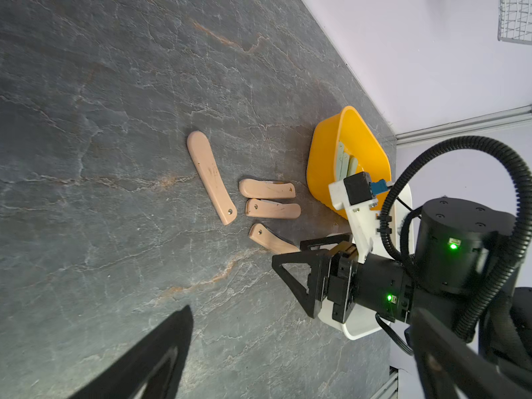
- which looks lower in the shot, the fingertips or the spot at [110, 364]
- The spot at [110, 364] is lower in the shot.
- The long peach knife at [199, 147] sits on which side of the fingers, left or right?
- left
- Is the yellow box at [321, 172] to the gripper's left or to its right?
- Right, as far as I can tell.
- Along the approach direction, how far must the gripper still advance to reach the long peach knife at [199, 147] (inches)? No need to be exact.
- The long peach knife at [199, 147] is 7 in ahead.
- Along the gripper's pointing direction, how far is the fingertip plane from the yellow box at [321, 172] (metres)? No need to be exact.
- Something like 0.27 m.
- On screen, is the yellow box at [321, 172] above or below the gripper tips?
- The yellow box at [321, 172] appears above the gripper tips in the image.
